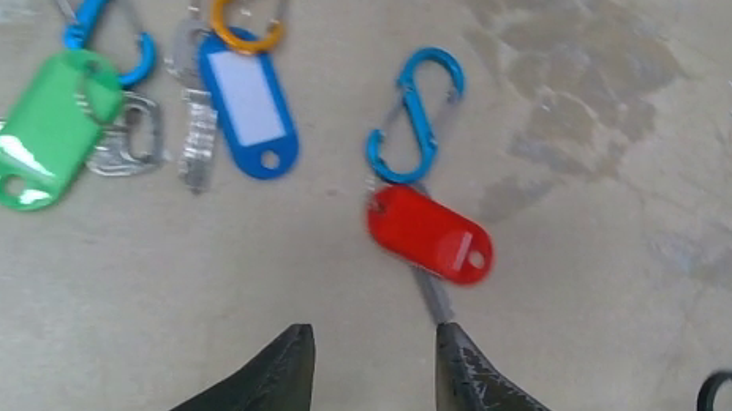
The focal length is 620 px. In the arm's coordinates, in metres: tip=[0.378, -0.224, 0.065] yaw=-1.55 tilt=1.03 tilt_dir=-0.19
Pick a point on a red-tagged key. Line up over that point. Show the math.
Red-tagged key: pixel (419, 230)
Where the gripper would land: (327, 338)
Gap right in the image ≈ 0.029 m
Gap up in the image ≈ 0.035 m
Image right, in the arm's axes = (cos(yaw), sin(yaw)) = (cos(-1.55), sin(-1.55)) = (0.021, -1.000)
Image up, in the arm's axes = (-sin(yaw), cos(yaw)) = (1.000, 0.021)
Move = gap right · image right + gap up · image up = 0.029 · (0.021, -1.000) + 0.035 · (1.000, 0.021) = (0.036, -0.028) m
New position = tip + move = (0.378, -0.224) + (0.036, -0.028) = (0.414, -0.252) m
Length of the move = √(0.036² + (-0.028)²) = 0.046 m
Lined up already (within 0.02 m)? 0.046 ≥ 0.02, so no
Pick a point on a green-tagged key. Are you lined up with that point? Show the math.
Green-tagged key: pixel (32, 160)
Where the gripper would land: (327, 338)
Gap right in the image ≈ -0.085 m
Gap up in the image ≈ 0.048 m
Image right, in the arm's axes = (cos(yaw), sin(yaw)) = (cos(-1.55), sin(-1.55)) = (0.021, -1.000)
Image up, in the arm's axes = (-sin(yaw), cos(yaw)) = (1.000, 0.021)
Move = gap right · image right + gap up · image up = -0.085 · (0.021, -1.000) + 0.048 · (1.000, 0.021) = (0.046, 0.086) m
New position = tip + move = (0.378, -0.224) + (0.046, 0.086) = (0.424, -0.138) m
Length of the move = √(0.046² + 0.086²) = 0.098 m
Lined up (within 0.02 m)? 0.098 ≥ 0.02, so no
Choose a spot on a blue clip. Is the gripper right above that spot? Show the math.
Blue clip: pixel (81, 18)
Where the gripper would land: (327, 338)
Gap right in the image ≈ -0.076 m
Gap up in the image ≈ 0.090 m
Image right, in the arm's axes = (cos(yaw), sin(yaw)) = (cos(-1.55), sin(-1.55)) = (0.021, -1.000)
Image up, in the arm's axes = (-sin(yaw), cos(yaw)) = (1.000, 0.021)
Move = gap right · image right + gap up · image up = -0.076 · (0.021, -1.000) + 0.090 · (1.000, 0.021) = (0.088, 0.078) m
New position = tip + move = (0.378, -0.224) + (0.088, 0.078) = (0.466, -0.146) m
Length of the move = √(0.088² + 0.078²) = 0.118 m
Lined up (within 0.02 m)? 0.118 ≥ 0.02, so no
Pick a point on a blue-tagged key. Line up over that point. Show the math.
Blue-tagged key: pixel (244, 84)
Where the gripper would land: (327, 338)
Gap right in the image ≈ -0.029 m
Gap up in the image ≈ 0.078 m
Image right, in the arm's axes = (cos(yaw), sin(yaw)) = (cos(-1.55), sin(-1.55)) = (0.021, -1.000)
Image up, in the arm's axes = (-sin(yaw), cos(yaw)) = (1.000, 0.021)
Move = gap right · image right + gap up · image up = -0.029 · (0.021, -1.000) + 0.078 · (1.000, 0.021) = (0.077, 0.031) m
New position = tip + move = (0.378, -0.224) + (0.077, 0.031) = (0.455, -0.193) m
Length of the move = √(0.077² + 0.031²) = 0.083 m
Lined up already (within 0.02 m)? 0.083 ≥ 0.02, so no
